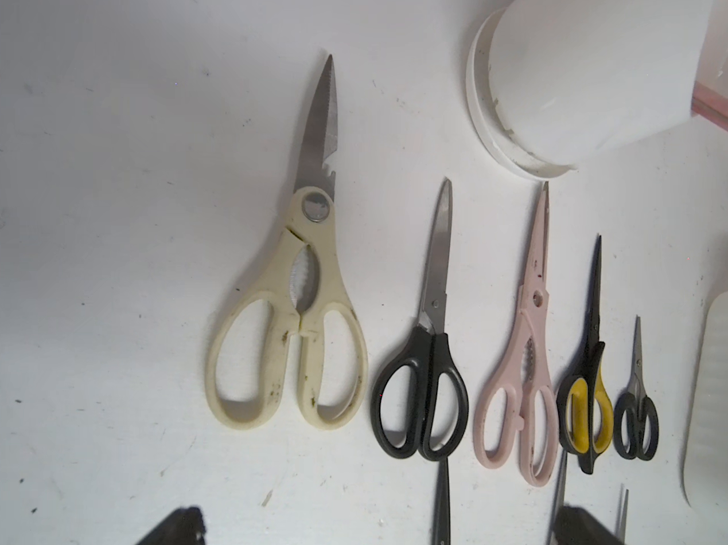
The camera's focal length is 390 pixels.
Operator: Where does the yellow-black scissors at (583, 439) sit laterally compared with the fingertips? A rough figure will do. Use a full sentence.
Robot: Measured sideways from the fingers, the position of the yellow-black scissors at (583, 439) is 0.15 m right.
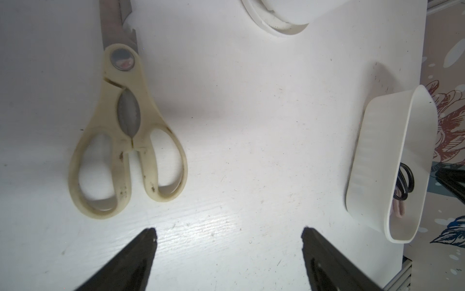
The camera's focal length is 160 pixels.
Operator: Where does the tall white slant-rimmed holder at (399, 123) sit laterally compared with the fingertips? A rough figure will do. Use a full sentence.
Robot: Measured sideways from the fingers, the position of the tall white slant-rimmed holder at (399, 123) is 0.26 m right.
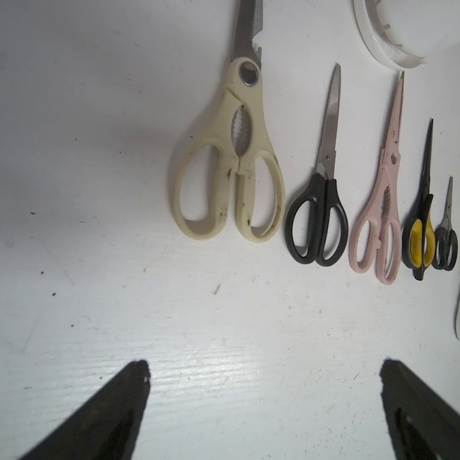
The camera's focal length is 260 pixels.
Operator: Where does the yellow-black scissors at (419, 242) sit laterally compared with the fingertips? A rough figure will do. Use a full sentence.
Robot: Measured sideways from the fingers, the position of the yellow-black scissors at (419, 242) is 0.18 m right.
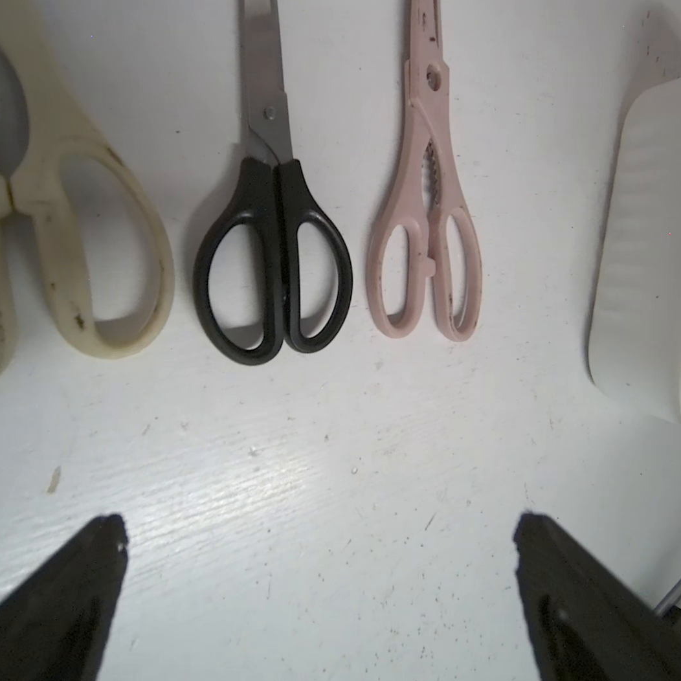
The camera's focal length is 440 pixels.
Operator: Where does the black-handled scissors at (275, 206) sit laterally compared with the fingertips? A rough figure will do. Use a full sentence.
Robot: Measured sideways from the fingers, the position of the black-handled scissors at (275, 206) is 0.02 m left.
